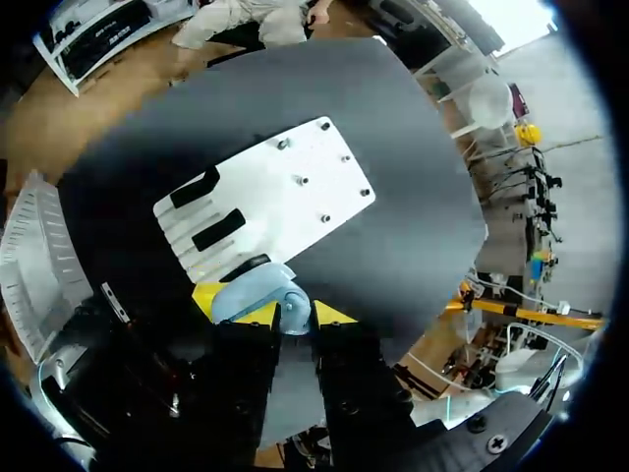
- Planning a pinch grasp: is the white pegboard near x=296, y=192 narrower than the 0.1 m finger gap? Return a boolean.
- False
